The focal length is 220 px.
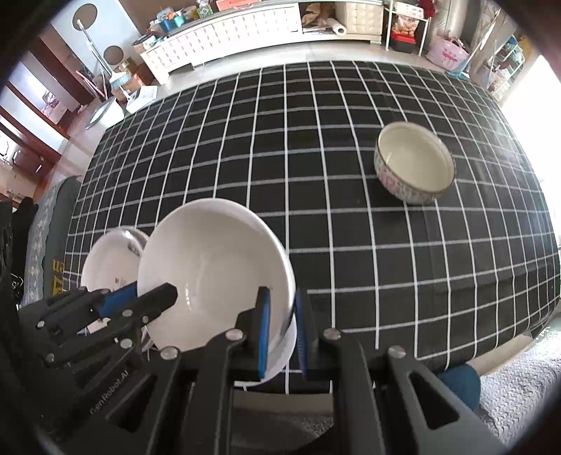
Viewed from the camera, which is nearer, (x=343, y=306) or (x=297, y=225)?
(x=343, y=306)

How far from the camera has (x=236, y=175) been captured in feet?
0.953

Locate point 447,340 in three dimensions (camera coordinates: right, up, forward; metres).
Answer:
(0.207, -0.128, 0.184)

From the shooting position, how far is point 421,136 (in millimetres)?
210

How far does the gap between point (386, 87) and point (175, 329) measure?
0.483m

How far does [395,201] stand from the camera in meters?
0.244

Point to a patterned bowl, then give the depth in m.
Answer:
(414,168), 0.223 m

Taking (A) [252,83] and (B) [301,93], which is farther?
(A) [252,83]

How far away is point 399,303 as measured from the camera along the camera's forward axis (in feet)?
0.692

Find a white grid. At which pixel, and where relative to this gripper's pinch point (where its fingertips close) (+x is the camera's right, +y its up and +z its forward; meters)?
(280, 157), offset (-0.001, 0.148, 0.157)

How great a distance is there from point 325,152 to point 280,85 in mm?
195

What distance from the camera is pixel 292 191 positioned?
269mm

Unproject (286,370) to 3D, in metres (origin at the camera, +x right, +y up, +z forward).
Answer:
(0.006, -0.151, 0.210)

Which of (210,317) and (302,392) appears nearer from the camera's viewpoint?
(210,317)

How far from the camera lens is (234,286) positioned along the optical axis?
0.151 m

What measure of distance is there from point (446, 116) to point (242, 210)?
427mm

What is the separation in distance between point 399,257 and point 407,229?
0.038m

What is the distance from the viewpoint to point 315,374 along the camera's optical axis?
66mm

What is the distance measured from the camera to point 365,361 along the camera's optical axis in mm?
61
